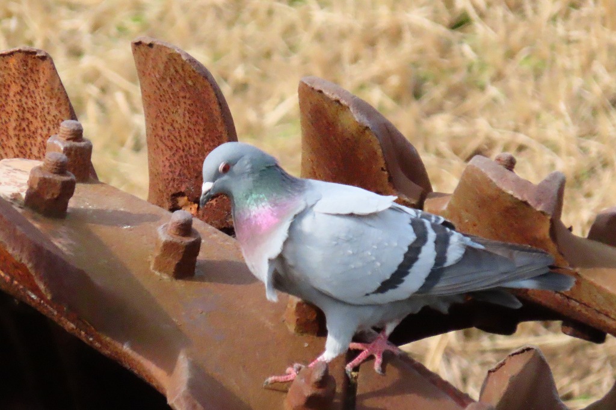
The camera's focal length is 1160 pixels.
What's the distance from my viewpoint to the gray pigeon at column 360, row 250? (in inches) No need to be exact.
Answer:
37 inches from the camera.
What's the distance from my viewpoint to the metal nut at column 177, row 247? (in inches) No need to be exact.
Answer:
35 inches from the camera.
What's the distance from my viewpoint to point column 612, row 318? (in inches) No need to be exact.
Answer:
35 inches from the camera.
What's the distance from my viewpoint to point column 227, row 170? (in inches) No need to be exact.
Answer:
37 inches from the camera.
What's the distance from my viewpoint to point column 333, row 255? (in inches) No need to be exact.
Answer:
36 inches from the camera.
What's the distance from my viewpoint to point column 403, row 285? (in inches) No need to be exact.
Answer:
37 inches from the camera.
